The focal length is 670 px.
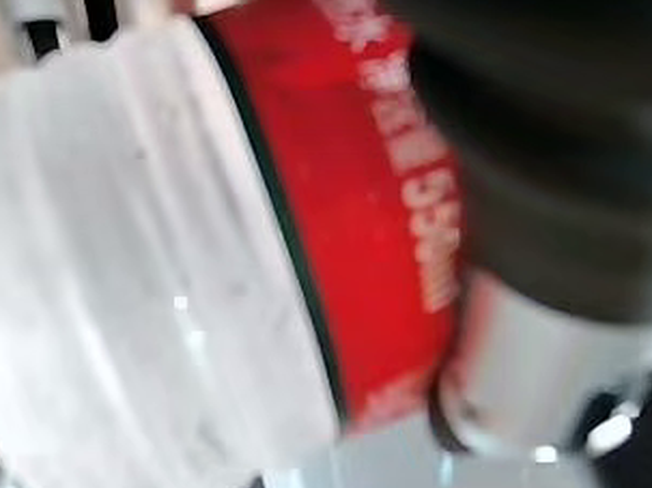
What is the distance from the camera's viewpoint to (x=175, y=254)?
8.0 centimetres

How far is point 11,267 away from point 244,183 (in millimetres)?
30

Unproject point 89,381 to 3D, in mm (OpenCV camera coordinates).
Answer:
(-29, 17, 78)

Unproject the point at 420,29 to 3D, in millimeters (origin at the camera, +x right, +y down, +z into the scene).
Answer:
(9, -20, 68)

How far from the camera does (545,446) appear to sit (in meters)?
0.095

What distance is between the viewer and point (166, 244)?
80 millimetres

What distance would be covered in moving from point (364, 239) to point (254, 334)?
0.71 inches

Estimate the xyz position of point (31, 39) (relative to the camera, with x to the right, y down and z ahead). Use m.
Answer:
(-0.059, -0.041, 0.134)

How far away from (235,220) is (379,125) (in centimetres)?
2.2

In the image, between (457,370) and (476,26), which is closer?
(476,26)

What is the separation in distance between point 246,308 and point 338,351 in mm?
14

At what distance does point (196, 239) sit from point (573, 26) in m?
0.045

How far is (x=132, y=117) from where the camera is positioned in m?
0.084

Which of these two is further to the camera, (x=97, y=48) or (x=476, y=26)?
(x=97, y=48)

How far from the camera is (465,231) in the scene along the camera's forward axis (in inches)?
3.22

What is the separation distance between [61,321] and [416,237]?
0.147ft

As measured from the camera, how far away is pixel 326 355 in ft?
0.284

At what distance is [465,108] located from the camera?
6.7cm

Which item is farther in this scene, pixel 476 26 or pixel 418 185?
pixel 418 185

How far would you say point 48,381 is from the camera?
77mm

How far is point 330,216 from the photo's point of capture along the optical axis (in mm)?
84
